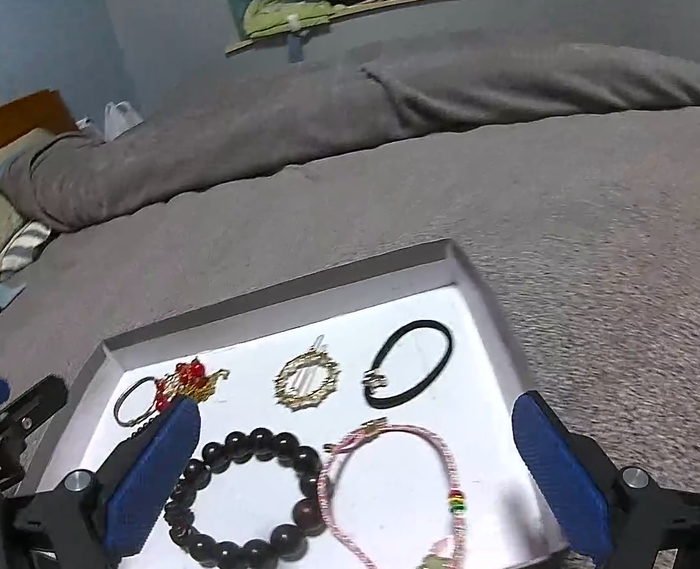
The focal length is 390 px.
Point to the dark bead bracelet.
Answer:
(246, 500)

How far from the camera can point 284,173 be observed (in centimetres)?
60.3

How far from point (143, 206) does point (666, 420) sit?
2.838ft

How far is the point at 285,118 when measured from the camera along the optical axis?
62.9 centimetres

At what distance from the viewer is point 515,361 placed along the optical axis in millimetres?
155

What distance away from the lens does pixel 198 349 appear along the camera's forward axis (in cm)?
27.9

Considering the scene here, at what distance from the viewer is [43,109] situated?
116.5 centimetres

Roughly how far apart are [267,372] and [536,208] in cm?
25.6

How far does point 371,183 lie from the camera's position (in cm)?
46.0

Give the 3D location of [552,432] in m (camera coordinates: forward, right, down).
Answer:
(0.085, 0.051, 0.037)

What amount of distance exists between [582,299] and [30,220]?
1.251 m

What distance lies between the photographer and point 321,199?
0.466 meters

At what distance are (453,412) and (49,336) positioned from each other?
0.494 meters

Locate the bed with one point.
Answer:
(642, 268)

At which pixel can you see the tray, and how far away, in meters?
(509, 344), 0.162 meters

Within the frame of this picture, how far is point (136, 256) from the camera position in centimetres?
51.4

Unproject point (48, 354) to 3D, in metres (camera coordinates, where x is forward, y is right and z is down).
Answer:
(0.356, -0.359, 0.082)

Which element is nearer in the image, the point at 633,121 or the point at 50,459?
the point at 50,459

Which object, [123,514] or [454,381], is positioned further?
[454,381]

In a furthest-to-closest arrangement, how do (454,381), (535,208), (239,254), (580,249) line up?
1. (239,254)
2. (535,208)
3. (580,249)
4. (454,381)
